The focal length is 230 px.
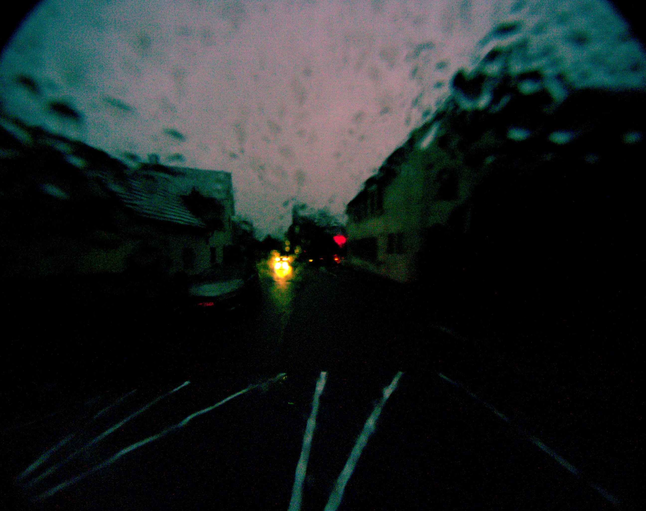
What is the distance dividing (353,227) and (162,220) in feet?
53.3

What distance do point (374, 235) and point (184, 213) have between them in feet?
39.2

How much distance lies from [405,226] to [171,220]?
11362 millimetres

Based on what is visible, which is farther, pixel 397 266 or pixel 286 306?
pixel 397 266

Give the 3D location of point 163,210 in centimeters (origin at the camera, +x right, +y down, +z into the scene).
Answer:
(-824, -246, 1165)

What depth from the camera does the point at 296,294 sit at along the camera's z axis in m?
10.3

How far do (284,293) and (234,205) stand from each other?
1840 cm

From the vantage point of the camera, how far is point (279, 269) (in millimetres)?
29641

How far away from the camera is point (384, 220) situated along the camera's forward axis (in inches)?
513

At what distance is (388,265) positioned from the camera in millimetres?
12274

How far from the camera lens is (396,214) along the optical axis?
434 inches

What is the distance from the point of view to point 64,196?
7266 millimetres

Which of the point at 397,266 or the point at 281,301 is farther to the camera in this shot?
the point at 397,266

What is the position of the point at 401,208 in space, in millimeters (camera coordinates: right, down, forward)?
(3542, -2242, 10376)

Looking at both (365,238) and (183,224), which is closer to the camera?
(183,224)

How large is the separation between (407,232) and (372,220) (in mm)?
5746

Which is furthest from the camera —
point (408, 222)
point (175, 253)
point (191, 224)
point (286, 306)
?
point (191, 224)

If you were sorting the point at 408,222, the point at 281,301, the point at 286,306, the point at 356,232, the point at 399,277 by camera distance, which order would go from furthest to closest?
the point at 356,232 → the point at 399,277 → the point at 408,222 → the point at 281,301 → the point at 286,306

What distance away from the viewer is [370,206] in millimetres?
15889

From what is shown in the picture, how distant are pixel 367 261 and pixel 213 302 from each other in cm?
1251

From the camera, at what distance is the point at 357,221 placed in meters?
20.9

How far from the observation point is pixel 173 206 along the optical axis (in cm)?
1318

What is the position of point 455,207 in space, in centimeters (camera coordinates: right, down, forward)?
(565, -218, 974)
